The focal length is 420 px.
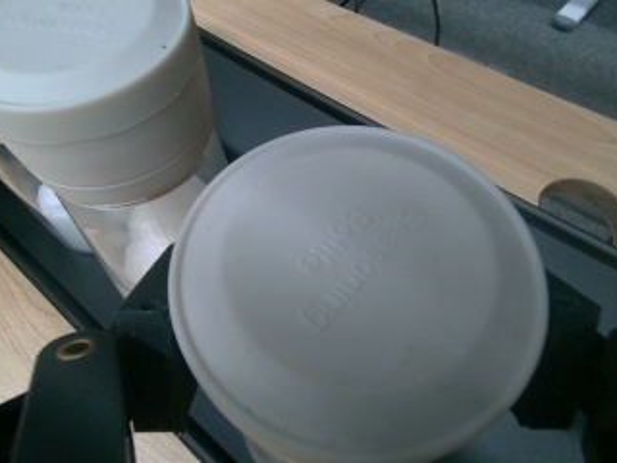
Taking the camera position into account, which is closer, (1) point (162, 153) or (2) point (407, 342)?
(2) point (407, 342)

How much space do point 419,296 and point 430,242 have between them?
0.42 inches

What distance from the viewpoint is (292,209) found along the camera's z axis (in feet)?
0.252

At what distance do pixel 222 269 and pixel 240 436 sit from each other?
0.132 meters

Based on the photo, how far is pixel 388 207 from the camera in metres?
0.076

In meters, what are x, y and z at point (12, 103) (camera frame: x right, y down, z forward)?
(-0.059, -0.026, 0.082)

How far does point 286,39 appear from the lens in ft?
1.080

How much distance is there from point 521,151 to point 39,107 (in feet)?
0.885

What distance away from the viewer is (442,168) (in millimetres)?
81

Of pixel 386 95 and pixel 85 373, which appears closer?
pixel 85 373

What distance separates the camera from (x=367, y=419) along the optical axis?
0.186 feet

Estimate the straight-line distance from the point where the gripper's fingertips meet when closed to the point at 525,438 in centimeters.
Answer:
12.9

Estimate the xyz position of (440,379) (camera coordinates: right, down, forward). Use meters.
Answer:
(0.019, 0.021, 0.060)

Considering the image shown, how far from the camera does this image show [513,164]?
0.266m

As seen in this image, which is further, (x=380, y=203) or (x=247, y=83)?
(x=247, y=83)

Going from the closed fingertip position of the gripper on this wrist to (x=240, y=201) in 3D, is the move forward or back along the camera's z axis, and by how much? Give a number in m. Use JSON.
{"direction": "back", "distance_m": 0.034}

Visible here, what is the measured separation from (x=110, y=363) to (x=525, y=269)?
0.221 ft

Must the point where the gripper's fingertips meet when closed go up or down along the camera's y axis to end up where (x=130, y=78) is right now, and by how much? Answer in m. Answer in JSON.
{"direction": "up", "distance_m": 0.038}

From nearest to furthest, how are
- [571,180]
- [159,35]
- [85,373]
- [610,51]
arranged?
1. [85,373]
2. [159,35]
3. [571,180]
4. [610,51]

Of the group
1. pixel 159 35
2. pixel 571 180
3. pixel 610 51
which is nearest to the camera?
pixel 159 35

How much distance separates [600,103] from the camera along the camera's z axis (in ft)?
4.010

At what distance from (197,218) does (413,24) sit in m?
1.591

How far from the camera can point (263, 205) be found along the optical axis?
3.05 inches

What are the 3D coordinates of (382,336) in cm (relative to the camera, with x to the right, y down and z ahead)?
(1.1, 1.6, 6.3)

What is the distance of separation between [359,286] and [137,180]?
63 millimetres

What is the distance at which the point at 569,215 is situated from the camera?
245 millimetres

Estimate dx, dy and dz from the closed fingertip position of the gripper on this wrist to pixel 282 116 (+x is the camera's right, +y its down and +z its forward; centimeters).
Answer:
(-2.2, -8.0, 15.6)
